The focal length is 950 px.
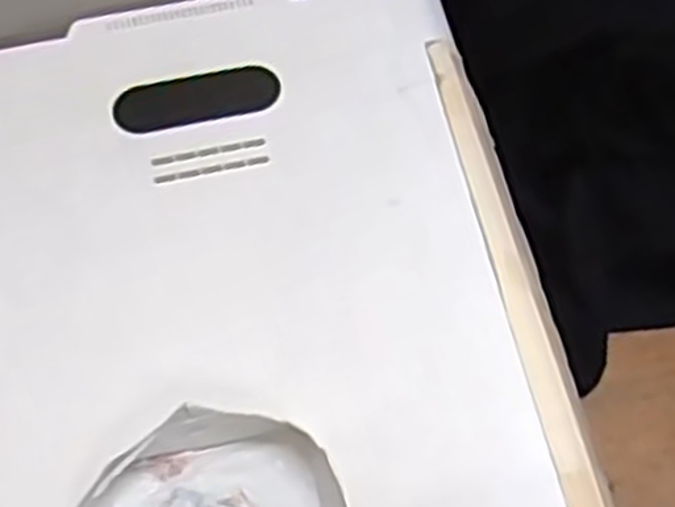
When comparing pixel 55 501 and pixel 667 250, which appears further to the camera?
pixel 667 250

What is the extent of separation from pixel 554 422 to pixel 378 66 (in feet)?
0.968

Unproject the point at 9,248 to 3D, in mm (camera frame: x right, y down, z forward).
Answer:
(-224, -3, 661)

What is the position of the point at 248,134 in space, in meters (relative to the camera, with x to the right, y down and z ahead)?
(-0.065, -0.085, 0.701)

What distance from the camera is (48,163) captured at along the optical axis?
69.0 centimetres

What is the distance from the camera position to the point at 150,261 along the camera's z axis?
2.164ft

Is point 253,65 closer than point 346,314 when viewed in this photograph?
No

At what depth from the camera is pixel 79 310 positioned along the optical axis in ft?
2.112

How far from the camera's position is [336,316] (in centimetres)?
63.8

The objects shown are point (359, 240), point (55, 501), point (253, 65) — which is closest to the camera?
point (55, 501)

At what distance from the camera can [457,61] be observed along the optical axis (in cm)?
74.5

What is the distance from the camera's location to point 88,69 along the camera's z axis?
0.732 m

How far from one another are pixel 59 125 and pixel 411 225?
10.53 inches

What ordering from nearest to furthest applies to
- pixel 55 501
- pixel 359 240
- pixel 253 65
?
pixel 55 501
pixel 359 240
pixel 253 65

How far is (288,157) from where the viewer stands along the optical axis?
690mm

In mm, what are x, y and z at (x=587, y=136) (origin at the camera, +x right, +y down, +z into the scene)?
(197, -91, 752)

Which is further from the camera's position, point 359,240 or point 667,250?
point 667,250

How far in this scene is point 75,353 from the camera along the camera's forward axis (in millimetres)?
628

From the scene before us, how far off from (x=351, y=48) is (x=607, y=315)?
30.1cm

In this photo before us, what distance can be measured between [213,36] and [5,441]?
0.341 m

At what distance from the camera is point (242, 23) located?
754 millimetres

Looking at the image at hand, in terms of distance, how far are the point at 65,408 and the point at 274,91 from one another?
27.6 centimetres

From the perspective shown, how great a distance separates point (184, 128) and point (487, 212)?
0.750 ft
